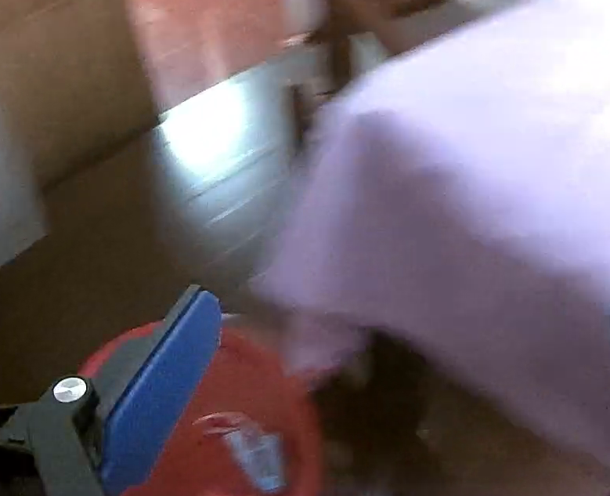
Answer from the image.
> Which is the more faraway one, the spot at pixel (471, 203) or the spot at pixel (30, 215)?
The spot at pixel (30, 215)
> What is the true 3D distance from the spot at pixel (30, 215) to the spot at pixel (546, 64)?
52.5 inches
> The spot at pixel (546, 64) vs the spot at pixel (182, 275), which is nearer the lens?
The spot at pixel (546, 64)
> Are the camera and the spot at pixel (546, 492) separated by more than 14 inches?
Yes
